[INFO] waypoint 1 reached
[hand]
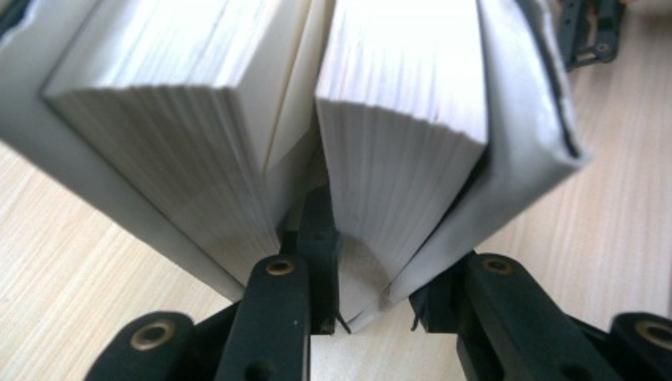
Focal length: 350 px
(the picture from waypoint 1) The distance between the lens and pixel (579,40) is 23.1 cm.
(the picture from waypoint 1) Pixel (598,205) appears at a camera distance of 22.7 cm.
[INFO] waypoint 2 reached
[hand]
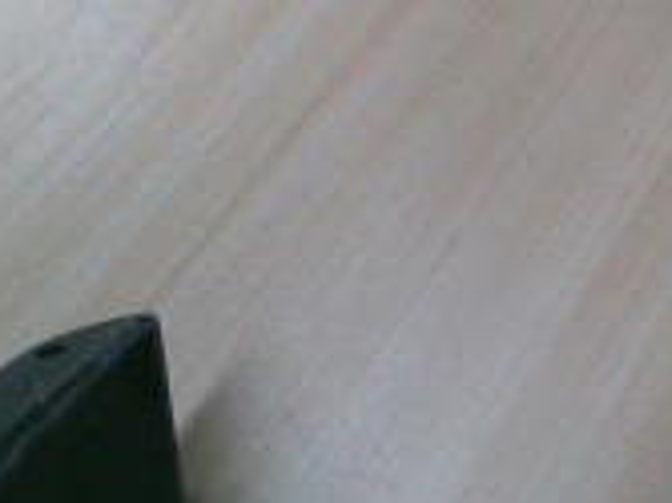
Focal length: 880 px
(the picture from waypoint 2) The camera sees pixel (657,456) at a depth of 9.5 cm.
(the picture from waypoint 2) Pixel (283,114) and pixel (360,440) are 5.0 cm apart.
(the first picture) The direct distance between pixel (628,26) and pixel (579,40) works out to 10.2 cm.
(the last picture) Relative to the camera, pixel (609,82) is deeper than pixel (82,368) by 4.1 cm.
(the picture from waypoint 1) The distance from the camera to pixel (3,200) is 31.7 cm.
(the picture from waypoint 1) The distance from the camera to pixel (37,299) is 26.6 cm.
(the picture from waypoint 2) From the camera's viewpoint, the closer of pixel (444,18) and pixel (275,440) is pixel (275,440).
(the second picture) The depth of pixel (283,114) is 12.8 cm.
